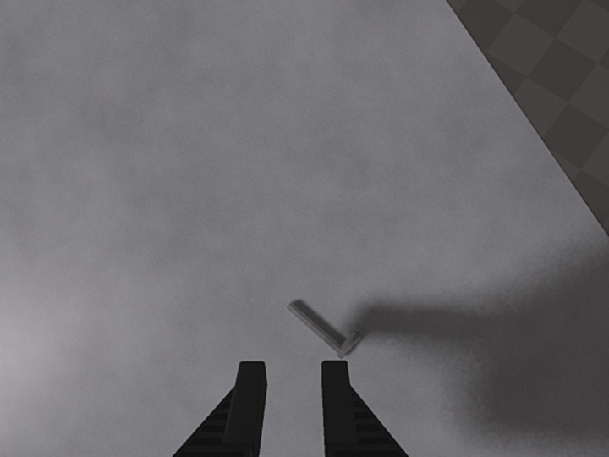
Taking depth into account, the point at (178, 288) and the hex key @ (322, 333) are 2.8 in apart.
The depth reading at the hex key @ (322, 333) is 5.7 in.
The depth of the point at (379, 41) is 5.8 in.
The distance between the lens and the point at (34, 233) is 6.4 in.
